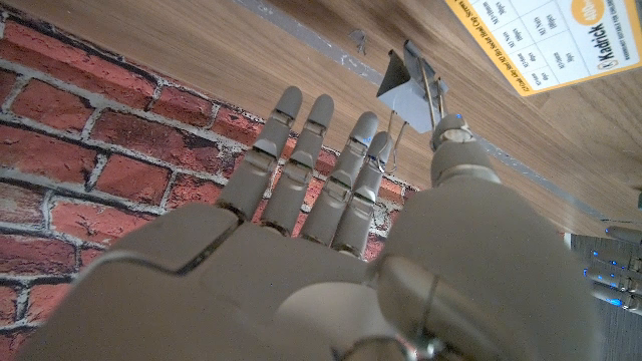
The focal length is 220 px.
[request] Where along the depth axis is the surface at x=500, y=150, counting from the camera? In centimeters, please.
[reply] 30.4 cm.
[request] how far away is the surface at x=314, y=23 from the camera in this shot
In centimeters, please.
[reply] 18.9 cm.
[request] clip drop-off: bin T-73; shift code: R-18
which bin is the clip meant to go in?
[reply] the clip is meant to go in bin T-73.
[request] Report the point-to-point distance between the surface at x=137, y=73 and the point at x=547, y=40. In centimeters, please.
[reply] 52.7 cm.
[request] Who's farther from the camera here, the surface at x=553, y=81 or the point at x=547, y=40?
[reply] The surface at x=553, y=81.
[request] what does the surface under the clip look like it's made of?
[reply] it looks like wood, or something with a wood-grain finish.
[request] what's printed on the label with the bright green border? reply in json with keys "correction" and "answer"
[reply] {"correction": "the label's border is yellow-orange, not bright green", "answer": "it has the name kadrick and a list of small print in columns"}
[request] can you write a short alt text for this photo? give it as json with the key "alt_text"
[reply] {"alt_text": "a grey robot hand beside a binder clip on a wooden surface, with a red brick pattern next to it"}
